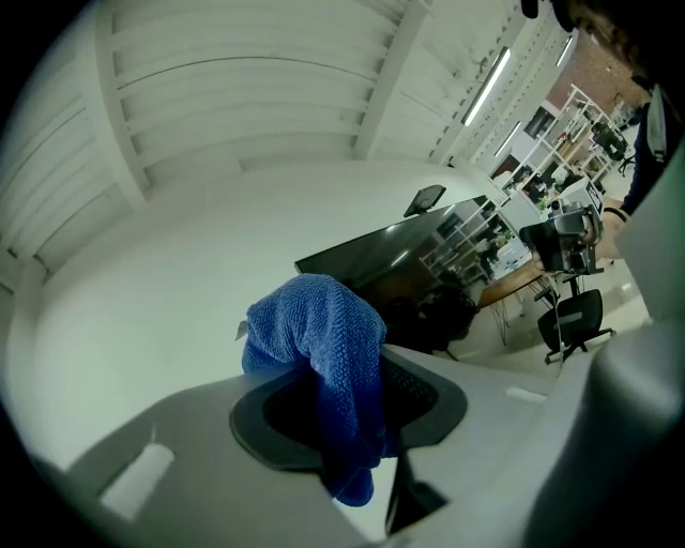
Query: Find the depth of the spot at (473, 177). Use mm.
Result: Approximately 2422 millimeters.
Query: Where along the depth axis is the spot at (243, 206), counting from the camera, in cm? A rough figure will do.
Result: That's 77 centimeters.
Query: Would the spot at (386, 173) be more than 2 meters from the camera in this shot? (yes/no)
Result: No
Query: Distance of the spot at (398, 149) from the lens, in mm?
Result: Roughly 1697 millimeters from the viewpoint.
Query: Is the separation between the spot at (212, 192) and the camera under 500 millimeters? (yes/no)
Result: No
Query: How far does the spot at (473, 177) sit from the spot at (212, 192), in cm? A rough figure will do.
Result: 397 centimeters or so.
